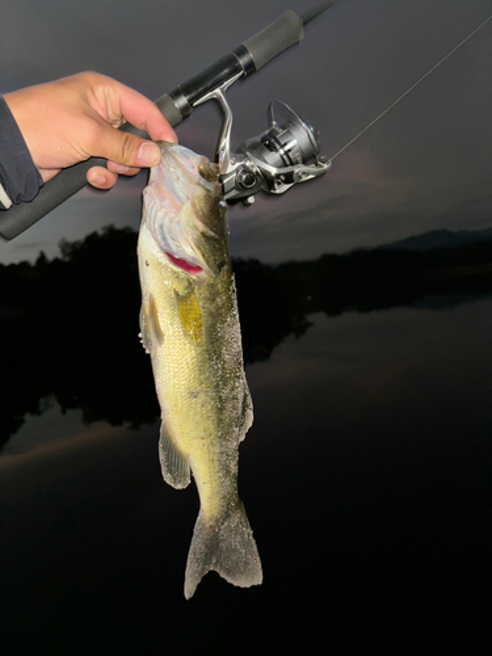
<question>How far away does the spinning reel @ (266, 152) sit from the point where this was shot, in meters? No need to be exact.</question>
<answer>0.40 meters.</answer>
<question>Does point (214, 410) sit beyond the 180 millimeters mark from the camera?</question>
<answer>Yes.</answer>
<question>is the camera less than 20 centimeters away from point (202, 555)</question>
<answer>No.</answer>
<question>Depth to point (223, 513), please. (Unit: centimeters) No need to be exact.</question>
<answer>44 centimeters.</answer>
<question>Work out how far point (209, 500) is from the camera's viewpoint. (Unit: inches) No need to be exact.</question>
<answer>17 inches.</answer>
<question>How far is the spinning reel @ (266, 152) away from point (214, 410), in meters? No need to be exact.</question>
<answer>0.25 meters.</answer>
